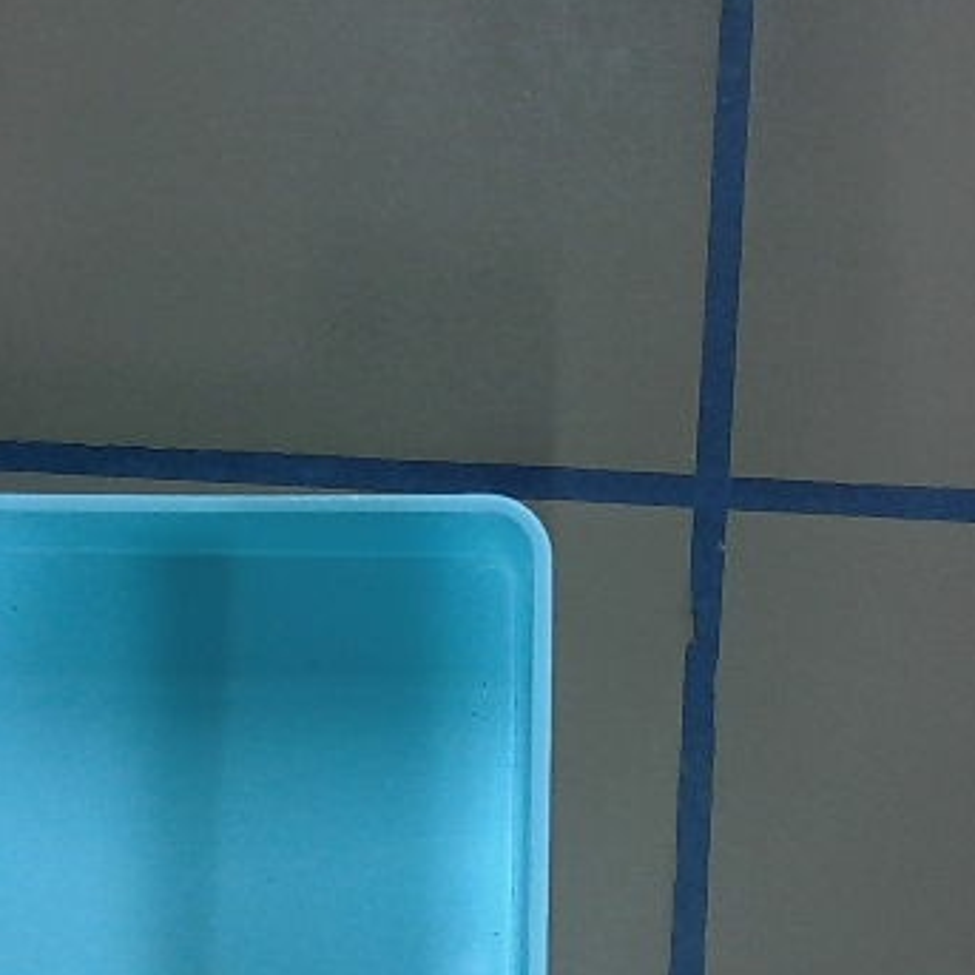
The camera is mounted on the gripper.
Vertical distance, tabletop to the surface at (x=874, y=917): 0.00 m.
